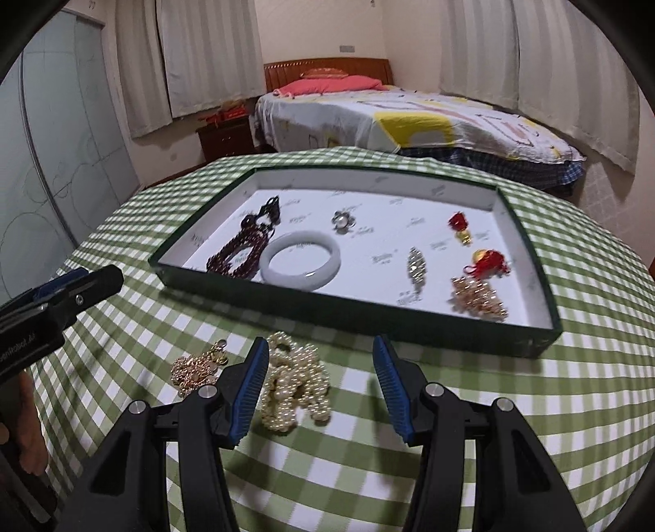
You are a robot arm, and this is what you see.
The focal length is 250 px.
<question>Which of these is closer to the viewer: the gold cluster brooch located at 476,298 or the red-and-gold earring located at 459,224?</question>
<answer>the gold cluster brooch</answer>
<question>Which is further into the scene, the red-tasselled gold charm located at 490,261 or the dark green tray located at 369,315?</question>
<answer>the red-tasselled gold charm</answer>
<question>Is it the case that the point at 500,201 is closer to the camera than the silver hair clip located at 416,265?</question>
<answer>no</answer>
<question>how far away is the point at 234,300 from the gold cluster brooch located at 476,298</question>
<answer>179 millimetres</answer>
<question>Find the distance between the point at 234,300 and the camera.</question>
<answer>184 millimetres</answer>
